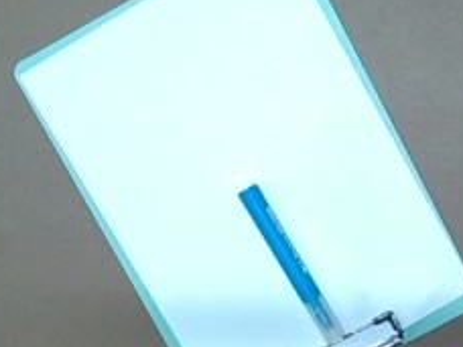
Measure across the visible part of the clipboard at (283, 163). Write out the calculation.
Actual size ≈ 21.9 cm
Edges: (119, 255), (383, 108)
Size in the image = √((383 - 119)² + (255 - 108)²) = 302 px
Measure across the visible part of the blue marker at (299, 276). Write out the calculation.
Actual size ≈ 12.8 cm
Edges: (246, 188), (337, 340)
Size in the image = √((337 - 246)² + (340 - 188)²) = 177 px
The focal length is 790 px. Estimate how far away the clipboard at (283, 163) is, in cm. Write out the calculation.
Distance = focal length · actual size / size in the image = 790 · 21.9 / 302 = 57.3 cm
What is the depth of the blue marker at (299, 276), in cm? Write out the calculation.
Distance = focal length · actual size / size in the image = 790 · 12.8 / 177 = 57.1 cm
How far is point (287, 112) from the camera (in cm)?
56.0
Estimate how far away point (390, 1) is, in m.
0.55
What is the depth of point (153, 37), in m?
0.55
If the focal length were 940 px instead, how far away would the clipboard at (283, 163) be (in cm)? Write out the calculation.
Distance = focal length · actual size / size in the image = 940 · 21.9 / 302 = 68.2 cm
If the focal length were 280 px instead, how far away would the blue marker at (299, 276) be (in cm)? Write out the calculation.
Distance = focal length · actual size / size in the image = 280 · 12.8 / 177 = 20.2 cm
